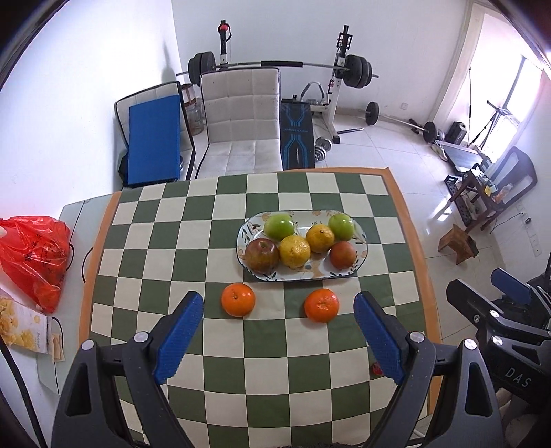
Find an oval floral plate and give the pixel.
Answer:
(362,253)

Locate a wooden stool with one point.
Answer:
[458,243]

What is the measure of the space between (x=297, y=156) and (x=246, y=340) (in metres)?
1.370

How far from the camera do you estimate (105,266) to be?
1.335ft

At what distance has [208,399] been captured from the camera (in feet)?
0.956

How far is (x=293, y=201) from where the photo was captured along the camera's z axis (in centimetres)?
51.3

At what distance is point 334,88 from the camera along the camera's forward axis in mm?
1558

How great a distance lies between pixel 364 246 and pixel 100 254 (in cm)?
66.6

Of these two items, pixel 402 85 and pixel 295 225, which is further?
pixel 402 85

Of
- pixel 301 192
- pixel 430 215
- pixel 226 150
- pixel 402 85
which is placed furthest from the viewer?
pixel 402 85

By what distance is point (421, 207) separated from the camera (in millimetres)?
1461

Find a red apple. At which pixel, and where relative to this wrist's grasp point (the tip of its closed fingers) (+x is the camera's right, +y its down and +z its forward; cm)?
(262, 255), offset (-2.7, 0.3, 24.2)

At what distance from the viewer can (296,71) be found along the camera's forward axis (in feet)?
5.276

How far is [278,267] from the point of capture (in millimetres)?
421

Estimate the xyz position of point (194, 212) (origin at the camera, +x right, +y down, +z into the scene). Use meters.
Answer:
(-0.204, -0.054, 0.491)

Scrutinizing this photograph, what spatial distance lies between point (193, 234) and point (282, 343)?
11.99 inches

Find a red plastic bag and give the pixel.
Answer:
(33, 255)

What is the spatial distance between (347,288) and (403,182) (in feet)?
5.337

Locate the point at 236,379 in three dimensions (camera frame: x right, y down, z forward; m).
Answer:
(-0.075, 0.267, 0.318)

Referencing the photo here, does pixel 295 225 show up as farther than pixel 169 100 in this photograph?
No

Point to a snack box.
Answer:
(21, 326)

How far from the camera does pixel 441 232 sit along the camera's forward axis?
4.441 feet
